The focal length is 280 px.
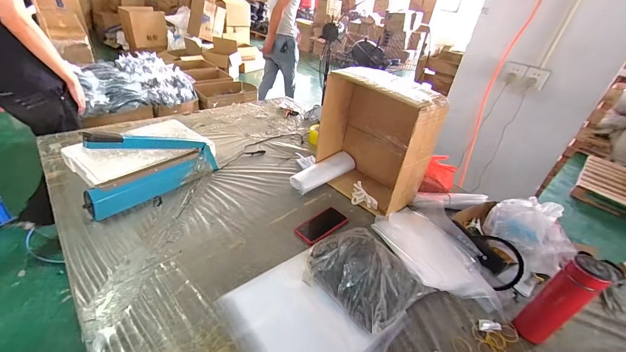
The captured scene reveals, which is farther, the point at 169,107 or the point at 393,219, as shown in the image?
the point at 169,107

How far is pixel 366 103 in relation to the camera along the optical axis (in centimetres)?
103.0

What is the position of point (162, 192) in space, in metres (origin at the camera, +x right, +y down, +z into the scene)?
(-0.483, 0.052, 0.910)

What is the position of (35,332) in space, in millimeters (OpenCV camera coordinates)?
(-1202, 679, 1231)

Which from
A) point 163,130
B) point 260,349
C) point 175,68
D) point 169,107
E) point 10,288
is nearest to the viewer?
point 260,349

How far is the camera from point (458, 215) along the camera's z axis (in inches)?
37.25

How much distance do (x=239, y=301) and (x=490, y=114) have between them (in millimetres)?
1495

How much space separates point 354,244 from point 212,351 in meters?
0.396

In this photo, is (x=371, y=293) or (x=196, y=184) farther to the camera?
(x=196, y=184)

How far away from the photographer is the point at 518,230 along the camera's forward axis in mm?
796

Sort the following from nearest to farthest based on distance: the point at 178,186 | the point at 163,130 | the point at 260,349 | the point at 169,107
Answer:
1. the point at 260,349
2. the point at 178,186
3. the point at 163,130
4. the point at 169,107

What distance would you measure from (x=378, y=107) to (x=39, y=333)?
169.7 cm

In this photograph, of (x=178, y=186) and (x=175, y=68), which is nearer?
(x=178, y=186)

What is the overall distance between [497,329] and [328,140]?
0.736 metres

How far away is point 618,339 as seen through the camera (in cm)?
64.7

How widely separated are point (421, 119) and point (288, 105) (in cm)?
101.9

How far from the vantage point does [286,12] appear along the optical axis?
2.480 meters

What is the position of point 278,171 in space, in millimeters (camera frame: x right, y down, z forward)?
(-139, -19, 1134)

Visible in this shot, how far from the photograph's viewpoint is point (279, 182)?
1054mm

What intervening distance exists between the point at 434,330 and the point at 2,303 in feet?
6.178

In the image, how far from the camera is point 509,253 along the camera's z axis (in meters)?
0.768

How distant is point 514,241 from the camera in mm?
771

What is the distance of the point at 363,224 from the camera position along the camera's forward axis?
2.900ft
